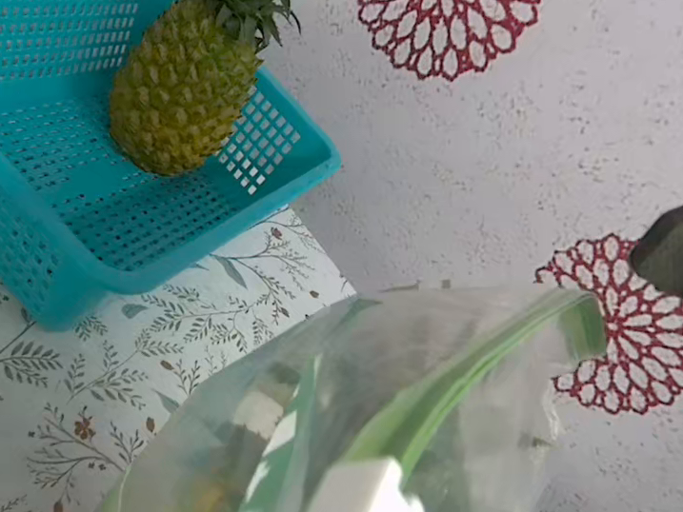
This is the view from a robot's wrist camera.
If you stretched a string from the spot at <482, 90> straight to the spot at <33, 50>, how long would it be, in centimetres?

About 42.8 cm apart.

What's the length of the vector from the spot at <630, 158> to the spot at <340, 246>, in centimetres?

The distance is about 32.9 cm.

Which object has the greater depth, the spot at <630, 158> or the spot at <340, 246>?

The spot at <340, 246> is deeper.

